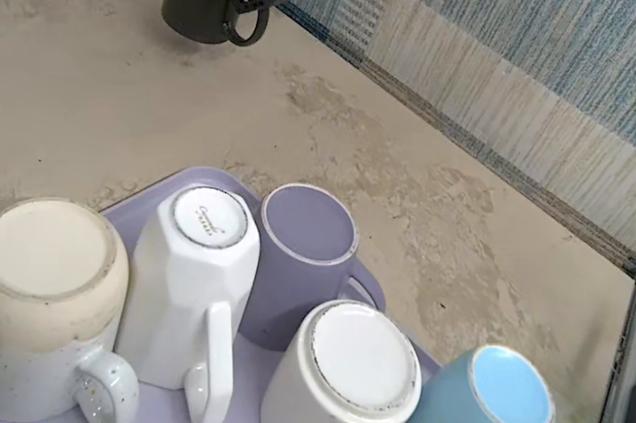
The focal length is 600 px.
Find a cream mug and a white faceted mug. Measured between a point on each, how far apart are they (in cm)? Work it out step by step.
Cream mug: at (43, 267), depth ≈ 31.8 cm
White faceted mug: at (197, 248), depth ≈ 34.4 cm
Offset across the image ≈ 7.6 cm
Depth offset = 34.4 − 31.8 = 2.6 cm
Distance = √(offset across the image² + depth offset²) = √(7.6² + 2.6²) = 8.0 cm
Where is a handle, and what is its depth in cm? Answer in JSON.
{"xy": [209, 386], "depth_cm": 34.9}
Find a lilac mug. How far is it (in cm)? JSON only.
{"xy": [310, 237], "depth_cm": 41.8}
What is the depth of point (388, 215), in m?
0.608
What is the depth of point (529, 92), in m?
0.753
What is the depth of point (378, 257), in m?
0.556
